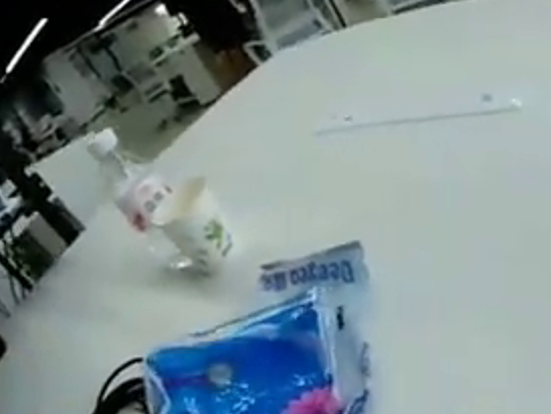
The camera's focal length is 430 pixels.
From the image, the width of the paper cup at column 188, row 215 is estimated at 6.0 cm.
Lengthwise, the paper cup at column 188, row 215 comes in at around 8.8 cm.
Seen from the camera, the paper cup at column 188, row 215 lies at a depth of 39.6 cm.
